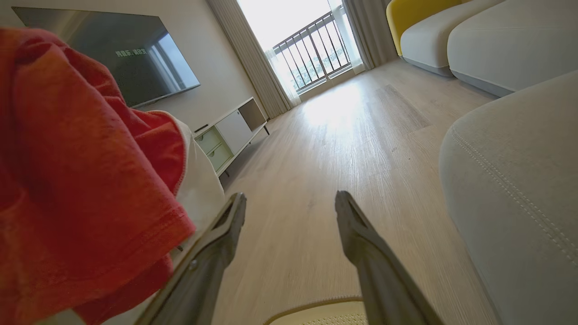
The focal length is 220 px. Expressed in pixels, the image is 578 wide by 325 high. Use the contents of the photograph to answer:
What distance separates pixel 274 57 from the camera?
3333 mm

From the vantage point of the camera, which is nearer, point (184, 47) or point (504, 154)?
point (504, 154)

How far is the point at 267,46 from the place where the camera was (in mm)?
3269

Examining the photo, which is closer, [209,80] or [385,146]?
[385,146]

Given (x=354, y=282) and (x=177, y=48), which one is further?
(x=177, y=48)

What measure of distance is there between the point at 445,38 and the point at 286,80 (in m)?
2.394

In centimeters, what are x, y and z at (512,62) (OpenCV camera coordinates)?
(80.3, -36.0, 76.7)

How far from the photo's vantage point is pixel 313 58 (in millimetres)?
3298

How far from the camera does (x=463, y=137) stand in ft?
1.263

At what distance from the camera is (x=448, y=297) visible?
0.482m

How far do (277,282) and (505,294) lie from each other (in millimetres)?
619

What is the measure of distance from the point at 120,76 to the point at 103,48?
21.6cm

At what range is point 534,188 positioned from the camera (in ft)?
0.766

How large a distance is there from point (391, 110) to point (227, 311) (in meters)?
1.469

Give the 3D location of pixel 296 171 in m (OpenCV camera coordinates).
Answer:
(0.053, 0.063, 1.447)

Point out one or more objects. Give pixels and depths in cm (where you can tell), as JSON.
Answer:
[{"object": "TV stand", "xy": [230, 130], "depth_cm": 198.3}, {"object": "held garment", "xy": [76, 180]}, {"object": "balcony window", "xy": [307, 45]}]

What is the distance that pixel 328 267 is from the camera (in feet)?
2.313

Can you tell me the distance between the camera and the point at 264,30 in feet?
10.652
